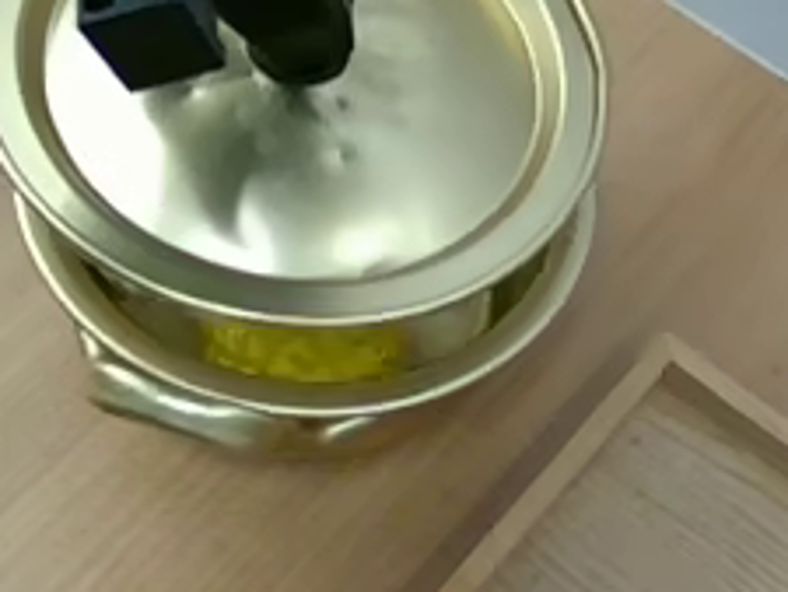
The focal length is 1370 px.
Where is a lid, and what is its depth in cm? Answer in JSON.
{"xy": [372, 197], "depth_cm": 34.9}
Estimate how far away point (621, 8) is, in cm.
54.0
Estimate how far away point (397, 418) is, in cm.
43.1
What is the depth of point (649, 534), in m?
0.419
